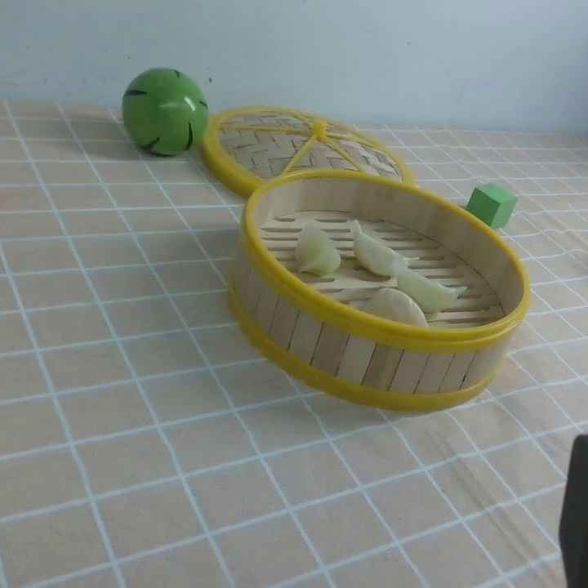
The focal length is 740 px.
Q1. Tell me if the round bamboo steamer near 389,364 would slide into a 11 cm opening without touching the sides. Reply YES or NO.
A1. NO.

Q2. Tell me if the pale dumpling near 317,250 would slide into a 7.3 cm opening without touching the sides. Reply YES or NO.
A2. YES.

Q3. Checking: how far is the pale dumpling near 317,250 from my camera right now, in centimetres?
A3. 54.8 cm.

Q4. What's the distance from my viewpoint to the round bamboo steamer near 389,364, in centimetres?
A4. 48.1 cm.

